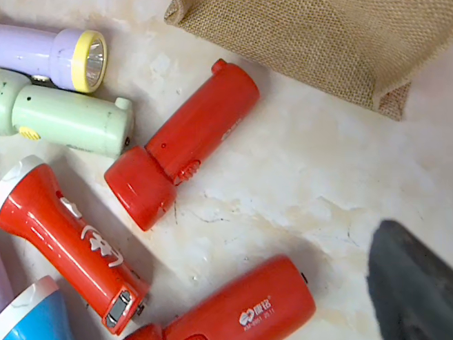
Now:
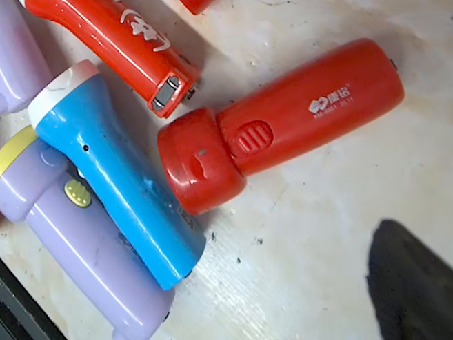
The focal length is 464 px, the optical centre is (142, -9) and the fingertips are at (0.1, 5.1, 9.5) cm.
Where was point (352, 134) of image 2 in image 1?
out of view
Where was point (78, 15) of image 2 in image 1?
[44, 230]
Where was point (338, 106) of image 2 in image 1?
[263, 318]
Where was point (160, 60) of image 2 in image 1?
[114, 275]
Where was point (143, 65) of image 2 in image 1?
[98, 280]
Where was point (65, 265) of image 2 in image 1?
out of view
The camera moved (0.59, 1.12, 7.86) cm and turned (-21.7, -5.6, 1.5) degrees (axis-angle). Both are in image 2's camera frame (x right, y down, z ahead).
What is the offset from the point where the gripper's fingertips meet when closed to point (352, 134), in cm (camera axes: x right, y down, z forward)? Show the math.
In image 1: out of view, so can't triangulate
Estimated depth ≈ 25.3 cm
Right of the camera ≈ 11.5 cm
Down from the camera ≈ 7.3 cm
Offset = (right, down, depth) - fingertips = (11.5, 7.3, 25.3) - (0.1, 5.1, 9.5) = (11.4, 2.2, 15.8) cm
Between the fingers? no
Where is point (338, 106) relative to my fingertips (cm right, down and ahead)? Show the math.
In image 1: (263, 318)
Lens distortion: small
With the camera's turn undone = (263, 318) rotated by (21.7, 5.6, -1.5) degrees = (295, 104)
Parallax in x = 295 - 338 = -43 px
Pixels from centre = 295 - 142 = 153 px
Depth = (focal length * move right - pixels from centre * move ahead) / parallax = (464 * 0.59 - 153 * 7.86) / (-43) = (273.76 - 1202.58) / (-43) = -928.82 / (-43) = 21.6 cm
Right of the camera ≈ 9.1 cm
Down from the camera ≈ 5.0 cm
Offset = (right, down, depth) - fingertips = (9.1, 5.0, 21.6) - (0.1, 5.1, 9.5) = (9.0, -0.1, 12.1) cm
Between the fingers? no
